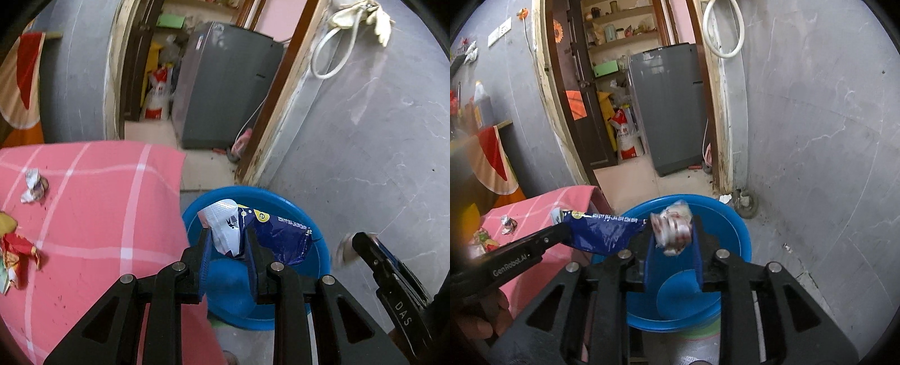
Question: Estimate how far from the lens the spot at pixel [663, 176] is. In meters, please. Just the number.
Answer: 1.230

Question: Depth to the spot at pixel [666, 34], please. In meters, please. Just the number.
Answer: 1.317

Question: In the actual world, the spot at pixel [666, 34] is how far from the grey metal cabinet at pixel [666, 113]? In meters, please. Just the number.
Answer: 1.144

